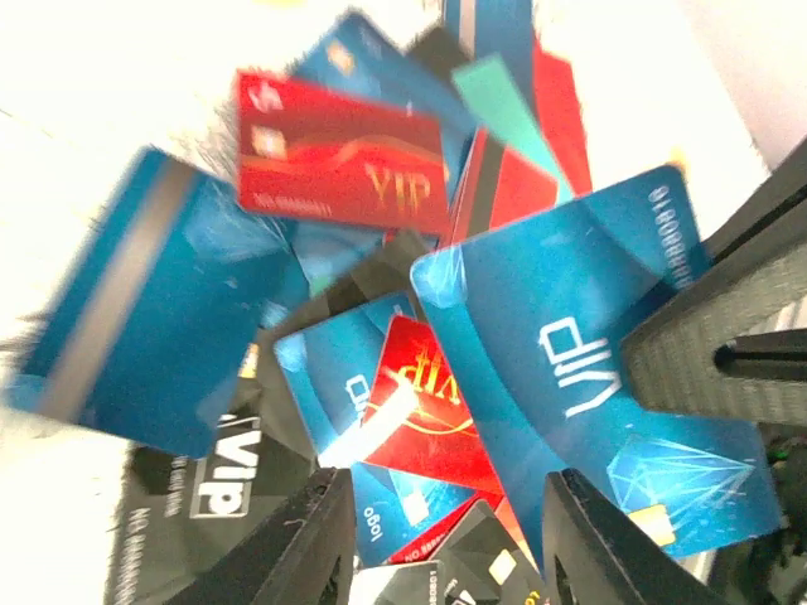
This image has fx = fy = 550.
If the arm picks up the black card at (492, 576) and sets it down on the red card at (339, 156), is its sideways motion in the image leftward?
yes

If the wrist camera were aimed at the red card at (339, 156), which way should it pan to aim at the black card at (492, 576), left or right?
right

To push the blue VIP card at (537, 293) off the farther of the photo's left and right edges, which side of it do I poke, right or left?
right

